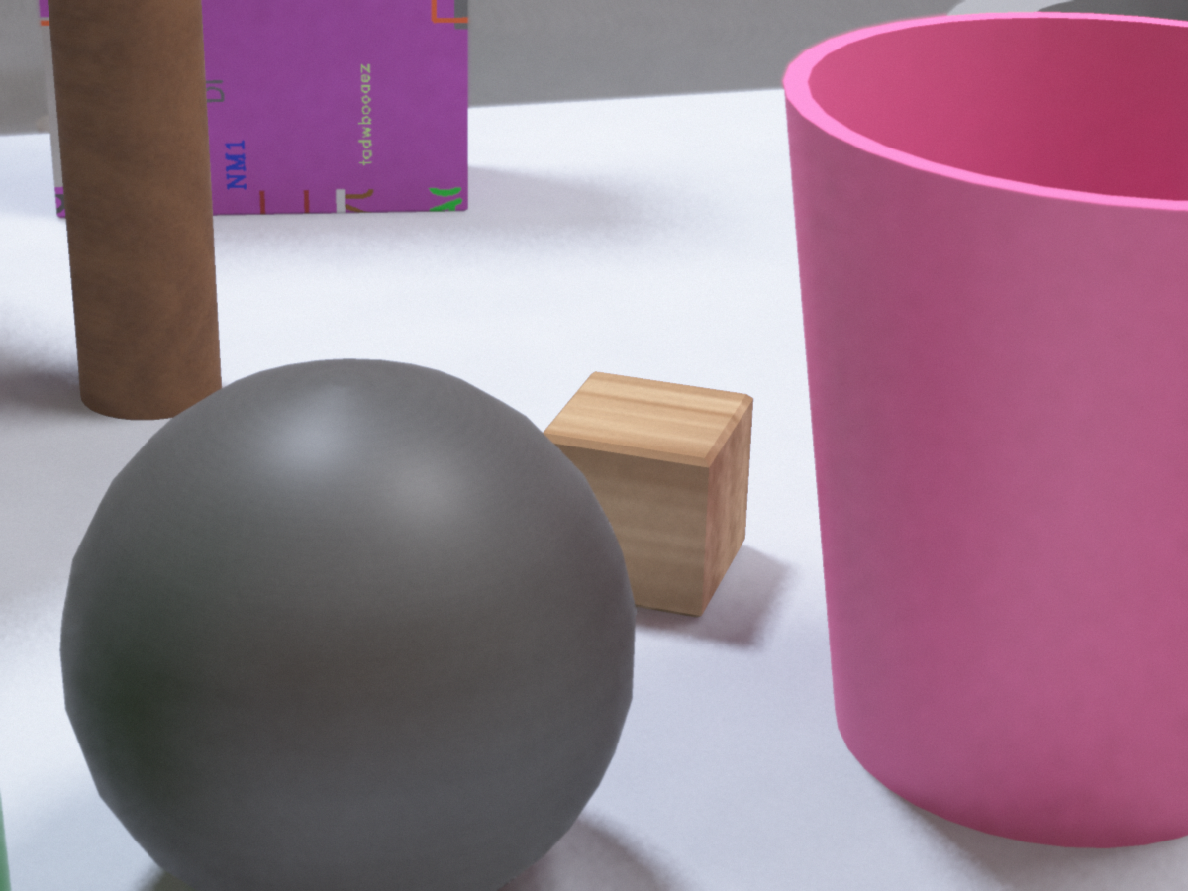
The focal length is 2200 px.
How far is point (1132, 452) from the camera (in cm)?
24.8
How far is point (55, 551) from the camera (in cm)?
34.7
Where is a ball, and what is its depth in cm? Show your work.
Position in the image: (347, 636)
Edges: (61, 624), (635, 624)
Size in pixels = 635 - 61 = 574 px
True size: about 6.4 cm
Distance from the camera = focal length * true size / size in pixels = 2200 * 6.4 / 574 = 24.5 cm
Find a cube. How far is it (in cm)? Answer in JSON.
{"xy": [664, 479], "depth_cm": 32.3}
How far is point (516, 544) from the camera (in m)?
0.235
